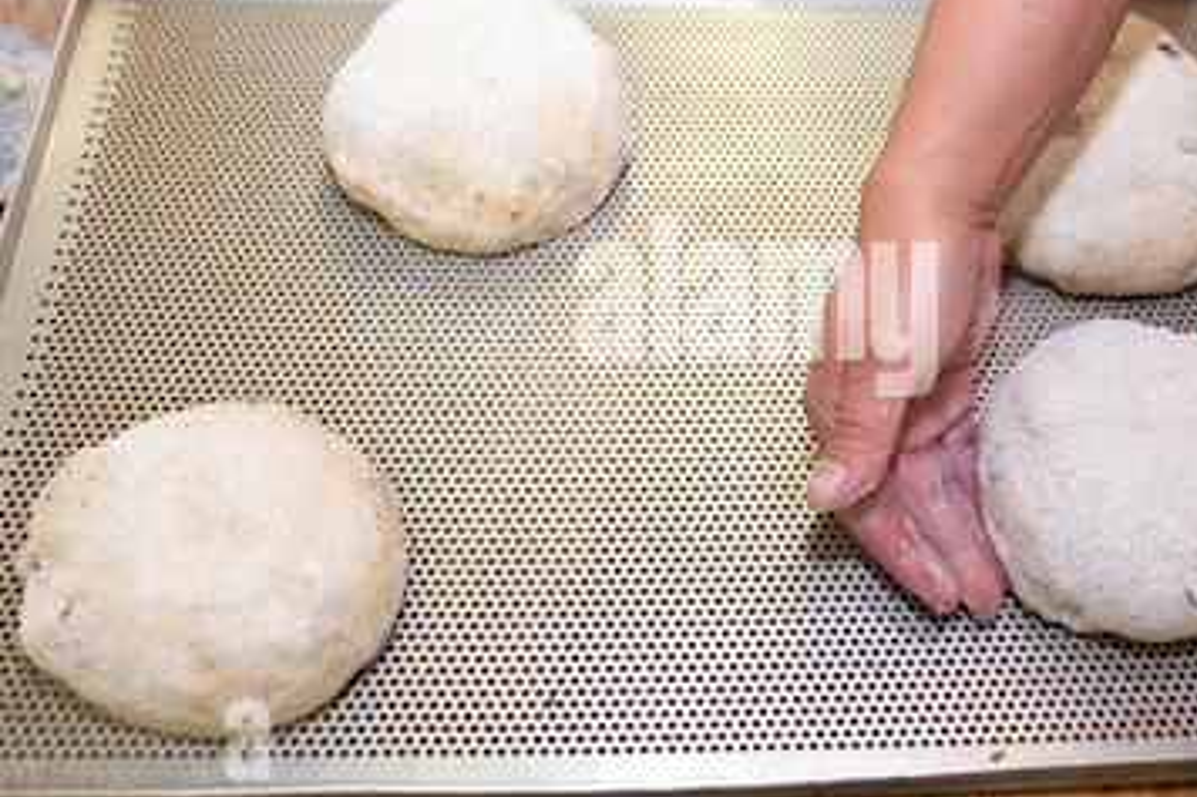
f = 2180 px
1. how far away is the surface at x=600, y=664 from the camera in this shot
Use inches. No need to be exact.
35
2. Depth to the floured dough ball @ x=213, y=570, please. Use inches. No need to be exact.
34
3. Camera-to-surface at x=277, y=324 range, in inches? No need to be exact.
38
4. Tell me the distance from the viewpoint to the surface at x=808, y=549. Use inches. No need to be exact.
36
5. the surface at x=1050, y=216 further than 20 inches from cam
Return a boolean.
true
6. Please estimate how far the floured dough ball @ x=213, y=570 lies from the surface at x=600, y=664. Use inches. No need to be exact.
6
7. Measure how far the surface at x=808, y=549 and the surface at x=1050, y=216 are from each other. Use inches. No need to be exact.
7
